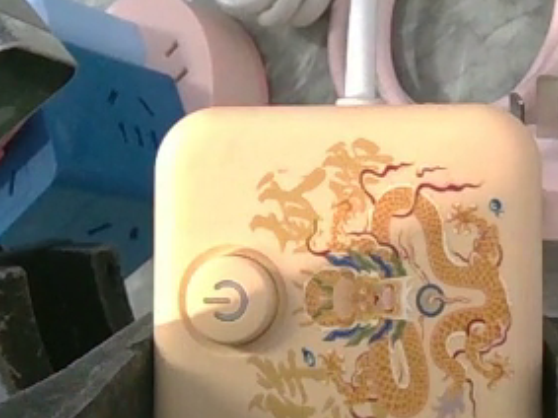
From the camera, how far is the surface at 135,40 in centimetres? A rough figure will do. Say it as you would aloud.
Thirty-three centimetres

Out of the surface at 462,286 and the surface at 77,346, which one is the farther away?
The surface at 77,346

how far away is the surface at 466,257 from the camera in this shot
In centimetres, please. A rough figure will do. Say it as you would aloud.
Twelve centimetres

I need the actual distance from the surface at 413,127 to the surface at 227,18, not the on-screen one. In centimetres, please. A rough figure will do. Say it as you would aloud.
Twenty-three centimetres

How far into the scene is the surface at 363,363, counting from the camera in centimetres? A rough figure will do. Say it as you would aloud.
Twelve centimetres

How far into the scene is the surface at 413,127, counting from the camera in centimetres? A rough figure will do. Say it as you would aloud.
Twelve centimetres

